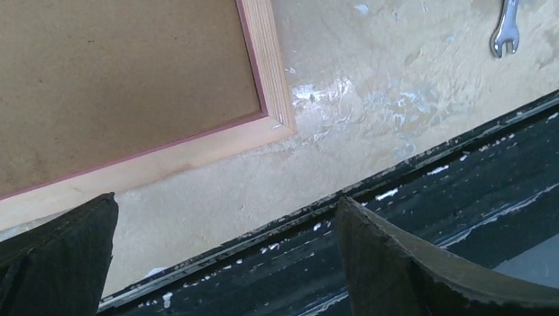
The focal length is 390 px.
distant one of the backing board seen at x=39, y=58, the point at x=506, y=157: The point at x=506, y=157.
the point at x=309, y=31 distance to camera: 23 centimeters.
farther item, the point at x=558, y=239 vs the point at x=347, y=109: The point at x=558, y=239.
the point at x=378, y=50 depth (from camera): 25 centimeters.
